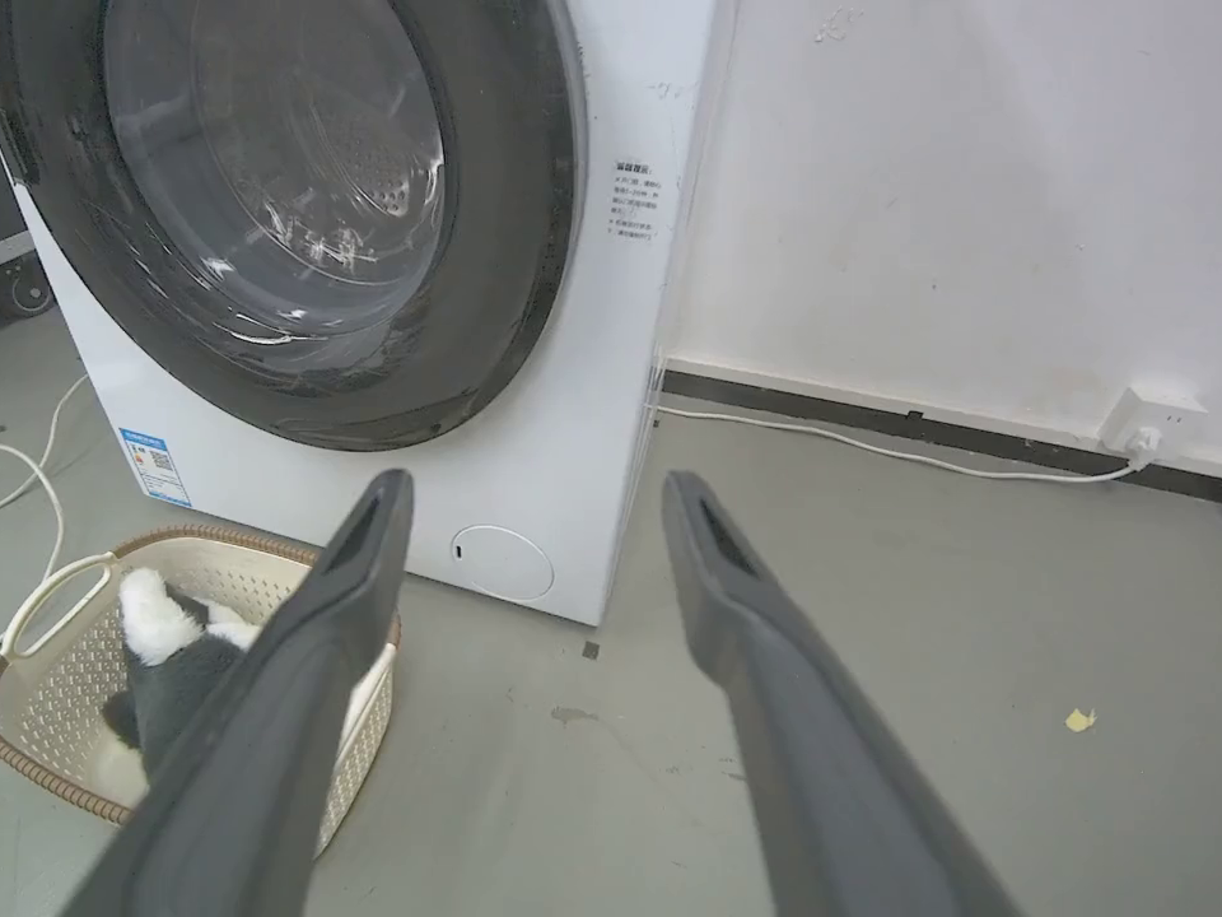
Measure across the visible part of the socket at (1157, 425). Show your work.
True span ≈ 11.1 cm
Edge pixels: (1111, 414), (1196, 434)
Span in pixels = √((1196 − 1111)² + (434 − 414)²) = 87 px
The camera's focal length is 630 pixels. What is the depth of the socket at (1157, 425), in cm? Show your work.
Depth = focal length × true span ÷ span in pixels = 630 × 11.1 ÷ 87 = 80.4 cm
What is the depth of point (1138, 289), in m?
0.774
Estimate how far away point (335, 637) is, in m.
0.080
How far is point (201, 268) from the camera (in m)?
0.566
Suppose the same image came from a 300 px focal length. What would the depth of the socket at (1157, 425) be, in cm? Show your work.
Depth = focal length × true span ÷ span in pixels = 300 × 11.1 ÷ 87 = 38.3 cm
